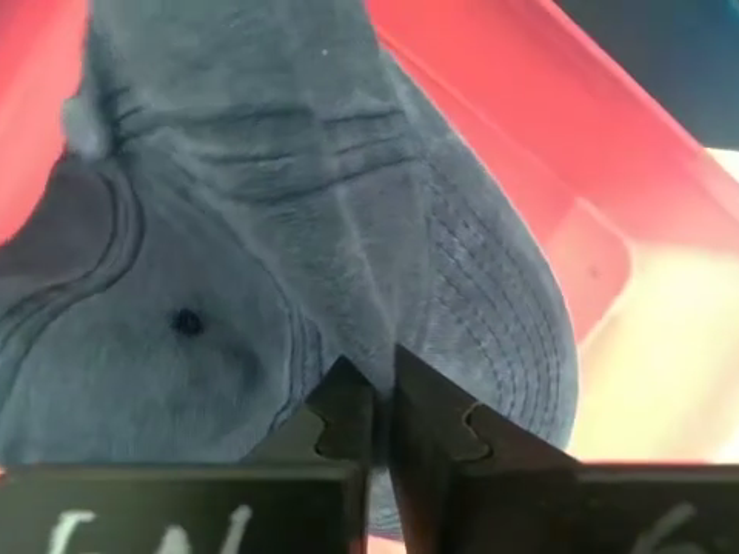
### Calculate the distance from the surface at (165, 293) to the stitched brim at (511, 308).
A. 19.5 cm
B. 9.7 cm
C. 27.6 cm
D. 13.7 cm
B.

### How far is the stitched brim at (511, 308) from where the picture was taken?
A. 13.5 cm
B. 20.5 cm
A.

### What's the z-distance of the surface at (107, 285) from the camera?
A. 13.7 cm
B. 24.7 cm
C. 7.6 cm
A.

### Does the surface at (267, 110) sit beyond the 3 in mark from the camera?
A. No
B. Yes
B.

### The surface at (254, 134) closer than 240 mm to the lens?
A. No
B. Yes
B.

